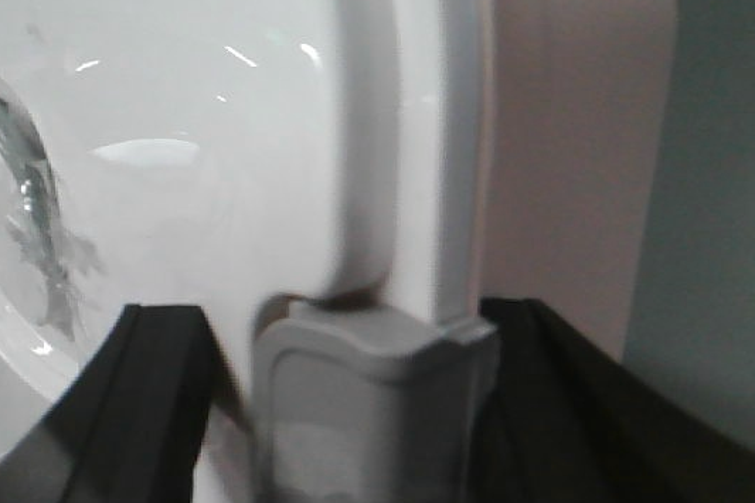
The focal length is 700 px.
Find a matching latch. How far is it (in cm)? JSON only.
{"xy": [367, 396], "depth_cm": 8.0}
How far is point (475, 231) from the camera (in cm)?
8.6
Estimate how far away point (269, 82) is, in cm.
8.9
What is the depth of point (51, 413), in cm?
8.1
